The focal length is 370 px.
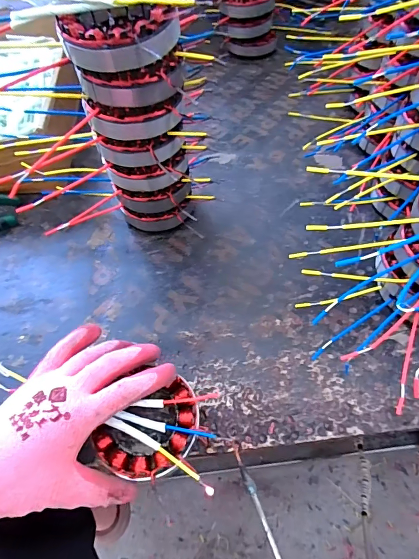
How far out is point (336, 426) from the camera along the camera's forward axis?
32.3 centimetres

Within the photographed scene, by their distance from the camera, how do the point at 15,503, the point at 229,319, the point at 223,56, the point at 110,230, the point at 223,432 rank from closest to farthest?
1. the point at 15,503
2. the point at 223,432
3. the point at 229,319
4. the point at 110,230
5. the point at 223,56

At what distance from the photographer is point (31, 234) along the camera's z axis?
1.455ft

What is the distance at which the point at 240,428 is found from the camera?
327 millimetres

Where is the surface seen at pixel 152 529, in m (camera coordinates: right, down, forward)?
(-0.115, 0.504, 0.771)

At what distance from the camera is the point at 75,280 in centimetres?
41.1

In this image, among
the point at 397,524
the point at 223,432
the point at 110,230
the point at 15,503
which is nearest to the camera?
the point at 15,503

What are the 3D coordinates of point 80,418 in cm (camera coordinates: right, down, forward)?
(-8.9, 9.6, 26.2)

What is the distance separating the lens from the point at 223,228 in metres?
0.442

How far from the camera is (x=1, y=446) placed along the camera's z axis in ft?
0.785

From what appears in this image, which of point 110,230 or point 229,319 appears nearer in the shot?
point 229,319

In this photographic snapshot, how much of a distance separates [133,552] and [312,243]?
716 mm

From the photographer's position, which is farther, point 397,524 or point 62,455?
point 397,524

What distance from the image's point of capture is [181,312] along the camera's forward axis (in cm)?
38.9

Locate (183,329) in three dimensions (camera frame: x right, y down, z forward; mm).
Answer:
(-27, 50, 379)

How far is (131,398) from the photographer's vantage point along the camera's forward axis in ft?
0.927

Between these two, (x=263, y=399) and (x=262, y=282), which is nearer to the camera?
(x=263, y=399)

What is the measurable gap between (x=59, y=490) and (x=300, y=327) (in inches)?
9.61

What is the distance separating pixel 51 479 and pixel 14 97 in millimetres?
431

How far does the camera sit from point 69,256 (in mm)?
427

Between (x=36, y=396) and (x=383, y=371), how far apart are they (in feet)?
0.960

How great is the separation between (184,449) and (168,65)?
0.966 ft

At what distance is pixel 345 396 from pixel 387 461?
588mm
